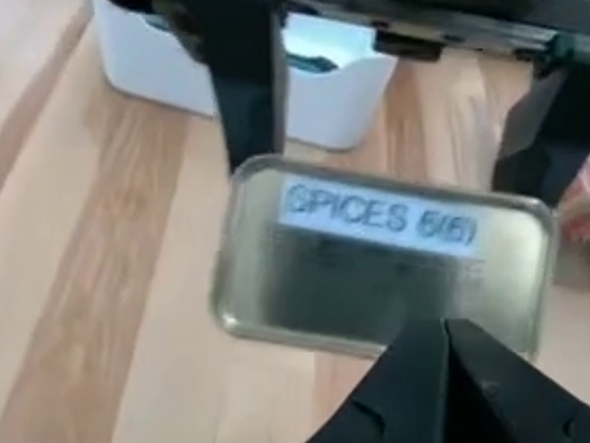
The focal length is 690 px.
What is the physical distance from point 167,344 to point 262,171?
0.235 m

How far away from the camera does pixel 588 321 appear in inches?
15.47

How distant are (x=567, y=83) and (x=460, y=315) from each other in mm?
73

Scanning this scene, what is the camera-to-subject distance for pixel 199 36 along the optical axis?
167 mm

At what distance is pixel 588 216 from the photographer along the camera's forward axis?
0.377 m

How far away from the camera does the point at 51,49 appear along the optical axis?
1.600 feet

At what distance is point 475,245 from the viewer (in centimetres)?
11.9

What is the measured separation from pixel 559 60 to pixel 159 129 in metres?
0.320

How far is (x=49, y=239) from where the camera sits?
1.229ft

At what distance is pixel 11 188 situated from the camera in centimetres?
39.5

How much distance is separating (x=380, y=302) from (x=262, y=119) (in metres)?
0.070

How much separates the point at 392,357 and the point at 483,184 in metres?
0.403

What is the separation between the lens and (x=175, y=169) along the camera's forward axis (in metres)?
0.427

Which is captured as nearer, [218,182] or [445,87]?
[218,182]

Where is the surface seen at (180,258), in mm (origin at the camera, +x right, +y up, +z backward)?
(-60, -20, -379)

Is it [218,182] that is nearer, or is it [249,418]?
[249,418]

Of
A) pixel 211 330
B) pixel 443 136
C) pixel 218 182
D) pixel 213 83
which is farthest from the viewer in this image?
pixel 443 136

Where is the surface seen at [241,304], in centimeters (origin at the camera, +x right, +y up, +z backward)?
(-0.9, -1.5, -12.1)

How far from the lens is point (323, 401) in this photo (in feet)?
1.088

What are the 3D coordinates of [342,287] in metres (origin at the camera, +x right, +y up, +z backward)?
(0.009, -0.012, -0.120)

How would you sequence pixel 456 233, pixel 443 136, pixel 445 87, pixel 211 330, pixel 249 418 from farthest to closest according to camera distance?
pixel 445 87
pixel 443 136
pixel 211 330
pixel 249 418
pixel 456 233

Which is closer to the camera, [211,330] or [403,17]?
[403,17]

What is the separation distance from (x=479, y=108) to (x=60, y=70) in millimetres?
306
